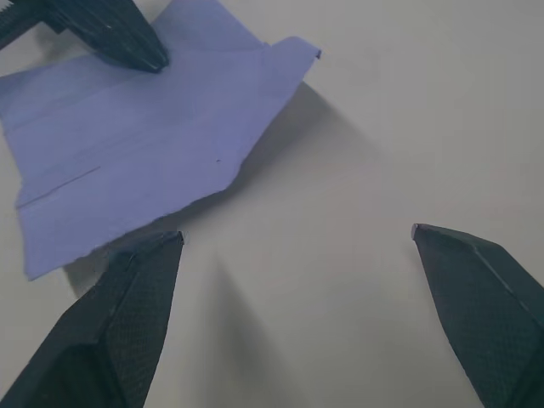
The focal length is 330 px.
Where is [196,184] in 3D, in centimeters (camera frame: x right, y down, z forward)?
(-3.2, -0.7, 14.1)

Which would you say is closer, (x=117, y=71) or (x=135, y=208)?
(x=135, y=208)

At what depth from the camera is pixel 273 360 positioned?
0.367 feet

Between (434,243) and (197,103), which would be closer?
(434,243)

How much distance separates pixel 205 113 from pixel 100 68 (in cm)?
8.3

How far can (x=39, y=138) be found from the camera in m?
0.176

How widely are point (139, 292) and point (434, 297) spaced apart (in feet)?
0.248

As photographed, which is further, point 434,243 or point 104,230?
point 104,230

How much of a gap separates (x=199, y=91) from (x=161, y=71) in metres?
0.031

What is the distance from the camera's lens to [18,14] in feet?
0.606

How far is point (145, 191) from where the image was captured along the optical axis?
144 millimetres

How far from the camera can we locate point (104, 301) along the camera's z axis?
0.062m

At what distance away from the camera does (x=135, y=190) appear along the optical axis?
14.5cm

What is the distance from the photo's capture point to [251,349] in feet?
0.379

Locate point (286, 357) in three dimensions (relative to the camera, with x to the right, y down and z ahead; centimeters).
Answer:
(0.5, 5.2, 11.1)

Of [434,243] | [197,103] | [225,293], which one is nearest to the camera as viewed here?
[434,243]

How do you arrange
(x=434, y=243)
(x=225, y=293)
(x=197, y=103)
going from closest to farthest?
(x=434, y=243), (x=225, y=293), (x=197, y=103)

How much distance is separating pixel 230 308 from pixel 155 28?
17.6 cm

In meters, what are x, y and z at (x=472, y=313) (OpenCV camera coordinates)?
(0.044, 0.025, 0.073)

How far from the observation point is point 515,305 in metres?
0.061

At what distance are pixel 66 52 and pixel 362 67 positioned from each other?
0.195 m

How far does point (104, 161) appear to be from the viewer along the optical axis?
6.33 inches
